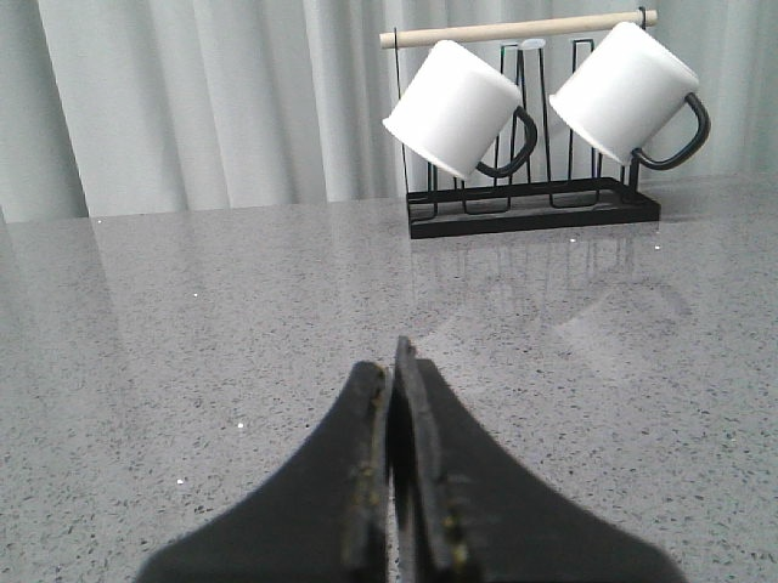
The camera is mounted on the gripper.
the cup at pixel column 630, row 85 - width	12 cm
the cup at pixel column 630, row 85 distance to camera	48 cm
